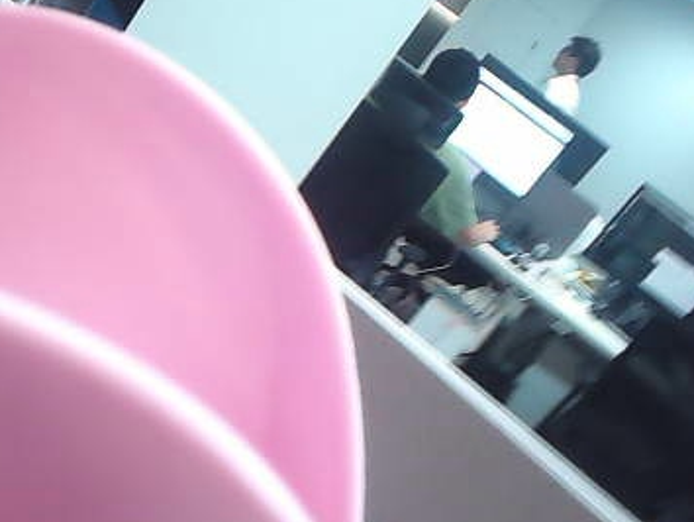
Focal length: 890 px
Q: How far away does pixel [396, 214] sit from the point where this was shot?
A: 2.57 metres
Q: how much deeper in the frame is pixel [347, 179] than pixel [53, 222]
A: 2.43 metres
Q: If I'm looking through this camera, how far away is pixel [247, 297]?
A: 0.11 metres
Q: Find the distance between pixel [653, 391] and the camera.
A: 2.74 metres
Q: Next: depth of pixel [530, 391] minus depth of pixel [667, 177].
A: -1.44 metres
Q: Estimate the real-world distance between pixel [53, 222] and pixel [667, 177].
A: 4.61 metres
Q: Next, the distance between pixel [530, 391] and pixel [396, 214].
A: 0.83 metres
